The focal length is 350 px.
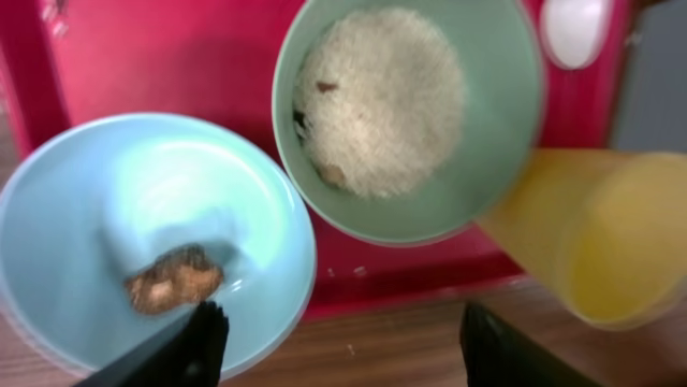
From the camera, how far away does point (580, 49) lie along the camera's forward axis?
0.183 m

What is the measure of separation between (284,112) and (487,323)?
0.109 metres

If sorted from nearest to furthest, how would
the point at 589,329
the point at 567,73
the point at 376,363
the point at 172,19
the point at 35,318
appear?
the point at 35,318 < the point at 172,19 < the point at 567,73 < the point at 376,363 < the point at 589,329

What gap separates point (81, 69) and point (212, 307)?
0.421 ft

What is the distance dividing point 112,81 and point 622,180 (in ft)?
0.690

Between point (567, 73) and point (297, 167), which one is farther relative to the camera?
point (567, 73)

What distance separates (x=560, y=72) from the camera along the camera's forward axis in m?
0.193

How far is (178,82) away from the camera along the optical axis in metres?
0.156

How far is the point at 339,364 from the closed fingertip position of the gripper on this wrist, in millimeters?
145

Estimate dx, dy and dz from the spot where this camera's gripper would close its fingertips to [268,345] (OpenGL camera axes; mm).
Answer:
(-32, -31, -55)

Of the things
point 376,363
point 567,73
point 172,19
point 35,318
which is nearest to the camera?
point 35,318

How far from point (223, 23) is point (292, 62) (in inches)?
1.51

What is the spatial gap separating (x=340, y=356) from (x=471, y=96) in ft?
0.557

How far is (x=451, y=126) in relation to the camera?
0.176 m

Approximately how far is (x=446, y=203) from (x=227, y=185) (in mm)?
104

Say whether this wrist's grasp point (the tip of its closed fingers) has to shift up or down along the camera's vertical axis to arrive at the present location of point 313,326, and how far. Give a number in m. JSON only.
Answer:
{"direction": "down", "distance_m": 0.044}

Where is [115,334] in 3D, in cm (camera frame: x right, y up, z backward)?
(-9.4, -5.7, -14.2)

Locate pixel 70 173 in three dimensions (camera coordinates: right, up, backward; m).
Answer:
(-0.100, 0.008, -0.126)

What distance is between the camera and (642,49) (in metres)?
0.200

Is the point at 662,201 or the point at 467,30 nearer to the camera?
the point at 662,201

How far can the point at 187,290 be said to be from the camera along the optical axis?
0.505 feet

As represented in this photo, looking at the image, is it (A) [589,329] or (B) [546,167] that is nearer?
(B) [546,167]

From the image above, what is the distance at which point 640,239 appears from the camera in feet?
0.439

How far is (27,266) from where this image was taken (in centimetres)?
12.3

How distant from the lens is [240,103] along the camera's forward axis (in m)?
0.164

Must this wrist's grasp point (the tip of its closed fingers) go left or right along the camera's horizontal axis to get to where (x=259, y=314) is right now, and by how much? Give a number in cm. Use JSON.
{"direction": "left", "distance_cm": 3.8}

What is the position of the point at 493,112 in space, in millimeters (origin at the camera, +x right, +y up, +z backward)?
(71, 39, -165)
